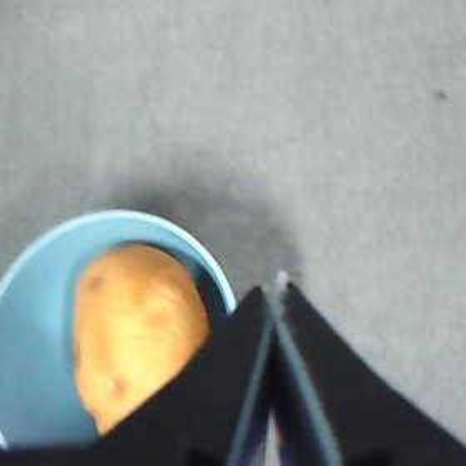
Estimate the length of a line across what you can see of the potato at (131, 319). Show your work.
True span ≈ 6.4 cm
Edge pixels: (73, 367), (190, 273)
Span in the image = √((190 - 73)² + (367 - 273)²) = 150 px
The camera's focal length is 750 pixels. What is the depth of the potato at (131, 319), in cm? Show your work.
Depth = focal length · true span / span in the image = 750 · 6.4 / 150 = 32.0 cm
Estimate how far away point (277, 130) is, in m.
0.394
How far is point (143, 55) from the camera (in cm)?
41.9
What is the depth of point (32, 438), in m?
0.330
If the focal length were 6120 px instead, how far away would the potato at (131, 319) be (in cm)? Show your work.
Depth = focal length · true span / span in the image = 6120 · 6.4 / 150 = 261.1 cm
